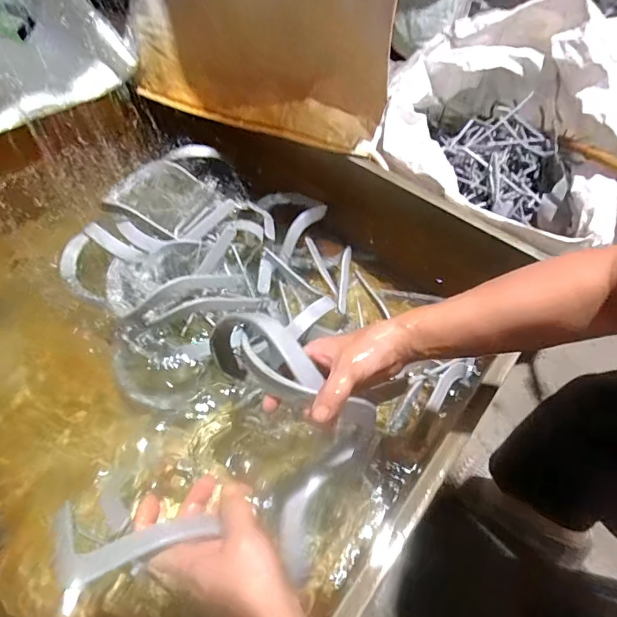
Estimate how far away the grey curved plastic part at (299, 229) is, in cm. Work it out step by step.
Edge pixels: (324, 204), (281, 257)
Actual size ≈ 12.8 cm
Size in pixels = √((324 − 281)² + (257 − 204)²) = 68 px
Focal length ≈ 440 px
Depth = focal length × actual size / size in pixels = 440 × 12.8 / 68 = 82.8 cm
